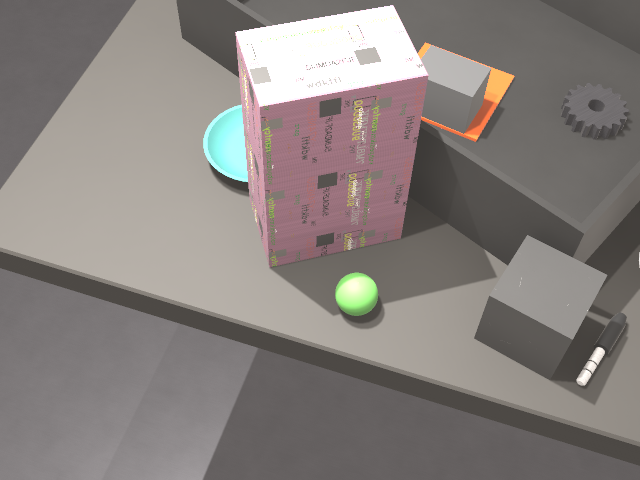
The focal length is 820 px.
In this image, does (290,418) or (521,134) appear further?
(290,418)

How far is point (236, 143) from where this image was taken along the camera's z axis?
632 mm

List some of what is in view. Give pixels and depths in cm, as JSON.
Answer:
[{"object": "plug", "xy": [603, 346], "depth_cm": 52.9}, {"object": "box", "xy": [330, 130], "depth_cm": 47.2}]

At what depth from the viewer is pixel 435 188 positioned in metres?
0.580

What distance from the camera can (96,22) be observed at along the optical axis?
2.082m

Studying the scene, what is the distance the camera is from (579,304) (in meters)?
0.495

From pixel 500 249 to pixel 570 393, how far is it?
4.29 inches

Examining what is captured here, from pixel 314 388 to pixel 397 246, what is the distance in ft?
3.175

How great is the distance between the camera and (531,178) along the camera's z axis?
2.028ft

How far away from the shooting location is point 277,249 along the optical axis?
555 millimetres

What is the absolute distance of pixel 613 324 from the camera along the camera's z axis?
538 millimetres

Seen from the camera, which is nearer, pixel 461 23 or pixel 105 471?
pixel 461 23

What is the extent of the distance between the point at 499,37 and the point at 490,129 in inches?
4.34

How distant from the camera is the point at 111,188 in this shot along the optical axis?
0.609 meters

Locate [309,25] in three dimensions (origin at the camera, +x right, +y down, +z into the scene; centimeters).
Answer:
(-0.6, -12.5, 47.9)

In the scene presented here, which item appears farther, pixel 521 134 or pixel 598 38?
pixel 598 38

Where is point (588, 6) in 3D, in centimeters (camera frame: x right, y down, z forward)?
(23.2, -20.2, 70.6)

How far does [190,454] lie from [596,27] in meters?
1.026
